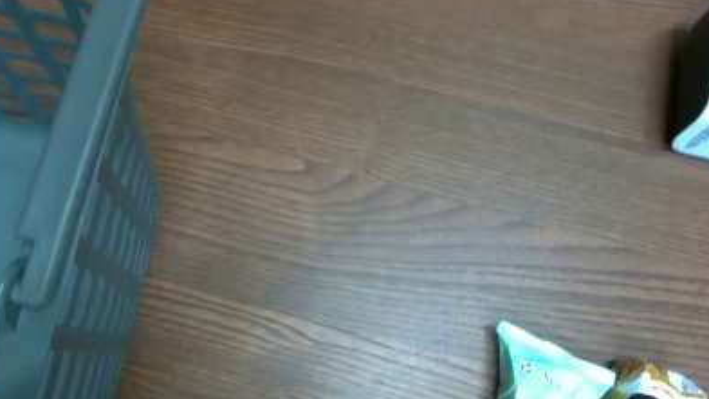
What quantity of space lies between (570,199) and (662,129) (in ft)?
0.347

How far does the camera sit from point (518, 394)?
413 mm

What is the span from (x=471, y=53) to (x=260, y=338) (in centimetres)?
29.8

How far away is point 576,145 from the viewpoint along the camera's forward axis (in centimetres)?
50.5

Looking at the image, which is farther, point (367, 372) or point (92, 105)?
point (367, 372)

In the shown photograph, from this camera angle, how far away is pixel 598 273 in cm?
47.5

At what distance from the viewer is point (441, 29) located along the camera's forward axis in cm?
52.2

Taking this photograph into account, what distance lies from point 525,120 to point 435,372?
221 millimetres

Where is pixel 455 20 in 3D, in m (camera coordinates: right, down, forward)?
(0.086, -0.155, 0.526)

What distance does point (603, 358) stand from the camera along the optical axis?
457 mm

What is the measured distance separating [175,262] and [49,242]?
0.281 metres

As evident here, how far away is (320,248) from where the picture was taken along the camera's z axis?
1.495ft

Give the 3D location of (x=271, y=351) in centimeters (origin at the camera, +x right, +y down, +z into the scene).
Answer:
(-6.2, 11.3, 42.9)

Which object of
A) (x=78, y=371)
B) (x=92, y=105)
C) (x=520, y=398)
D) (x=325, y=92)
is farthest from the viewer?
(x=325, y=92)

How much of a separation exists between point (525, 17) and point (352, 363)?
33.5 cm

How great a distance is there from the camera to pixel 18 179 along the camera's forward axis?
1.367ft

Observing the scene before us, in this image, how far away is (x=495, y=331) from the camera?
1.487 feet

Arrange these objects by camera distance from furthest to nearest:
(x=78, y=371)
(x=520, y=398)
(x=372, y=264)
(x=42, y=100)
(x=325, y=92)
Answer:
(x=325, y=92), (x=372, y=264), (x=520, y=398), (x=42, y=100), (x=78, y=371)

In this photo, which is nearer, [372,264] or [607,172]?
[372,264]

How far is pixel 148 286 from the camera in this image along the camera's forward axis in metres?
0.432

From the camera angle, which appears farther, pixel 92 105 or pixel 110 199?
pixel 110 199

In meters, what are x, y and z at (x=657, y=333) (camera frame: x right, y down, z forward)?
(0.231, 0.103, 0.468)

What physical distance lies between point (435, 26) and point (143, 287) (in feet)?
1.079
